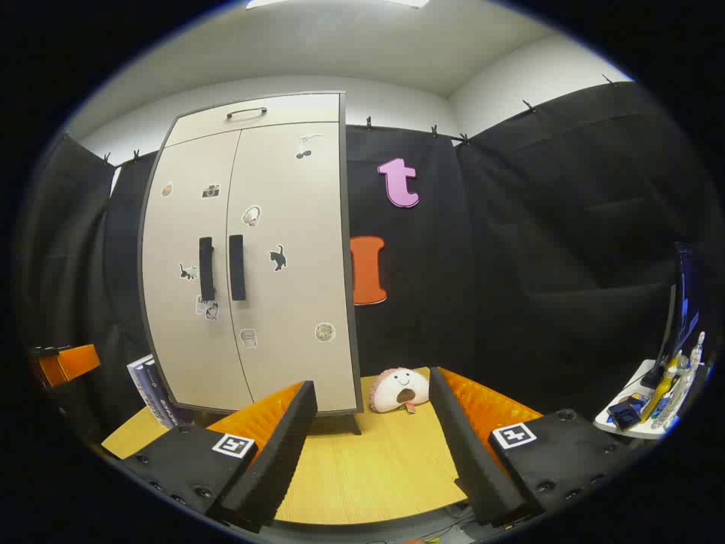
Query: Tell me the distance between the table at (373, 461) and the small plush toy at (400, 391). In mm, please. No need to be exact. Don't use digits.
Result: three hundred six millimetres
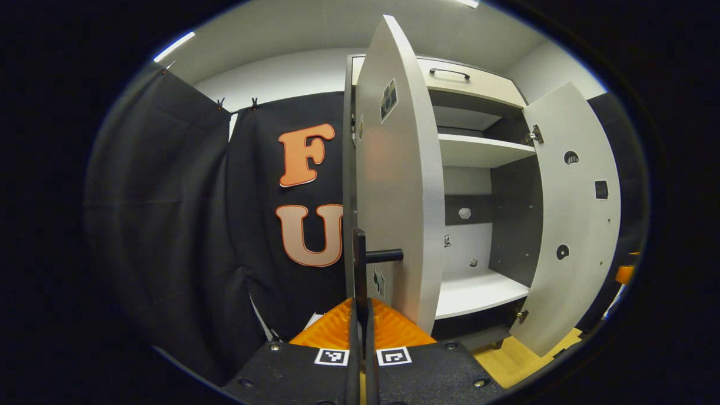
Query: Tell me the distance between pixel (334, 180) and the shoe cabinet at (477, 152). In mm, please. No need to be exact. Don't use digits.
Result: five hundred seventy-three millimetres
